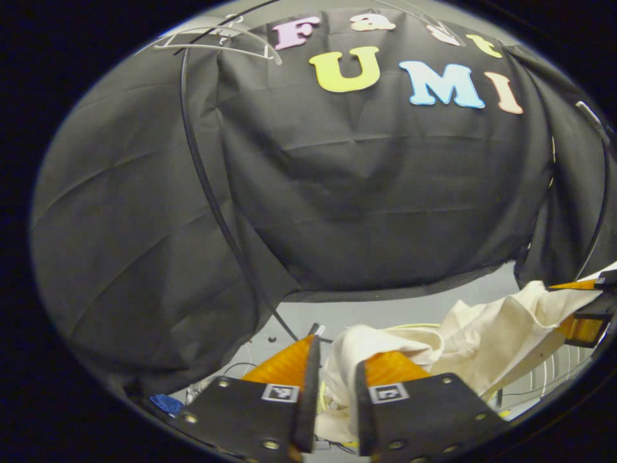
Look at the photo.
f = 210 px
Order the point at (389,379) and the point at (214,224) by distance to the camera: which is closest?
the point at (389,379)

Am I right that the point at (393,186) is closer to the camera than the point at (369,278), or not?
yes

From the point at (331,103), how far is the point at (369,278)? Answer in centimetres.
approx. 83.5 cm

